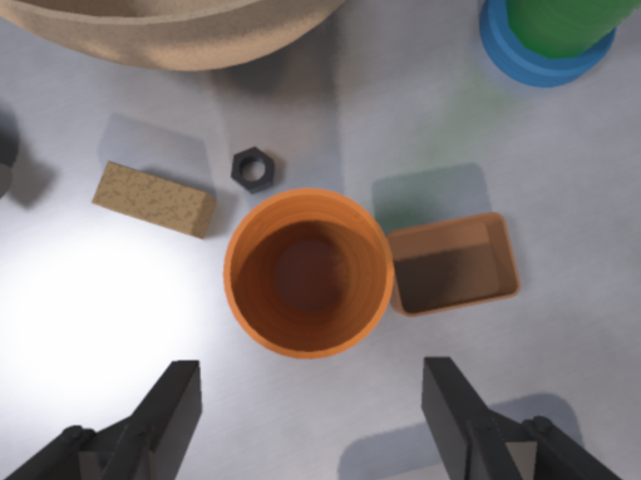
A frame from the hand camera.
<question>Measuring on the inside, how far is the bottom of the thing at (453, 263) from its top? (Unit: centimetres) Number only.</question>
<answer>2.7</answer>
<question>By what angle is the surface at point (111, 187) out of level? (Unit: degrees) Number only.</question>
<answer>0</answer>
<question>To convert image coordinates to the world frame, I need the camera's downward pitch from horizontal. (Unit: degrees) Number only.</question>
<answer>84</answer>
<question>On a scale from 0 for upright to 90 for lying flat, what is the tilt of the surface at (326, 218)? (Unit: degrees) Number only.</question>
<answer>7</answer>
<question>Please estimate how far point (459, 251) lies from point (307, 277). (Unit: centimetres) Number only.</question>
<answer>10.2</answer>
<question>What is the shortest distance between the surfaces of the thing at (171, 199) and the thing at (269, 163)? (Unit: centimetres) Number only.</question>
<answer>1.7</answer>
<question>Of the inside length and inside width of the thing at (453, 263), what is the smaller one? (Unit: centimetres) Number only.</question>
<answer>4.9</answer>
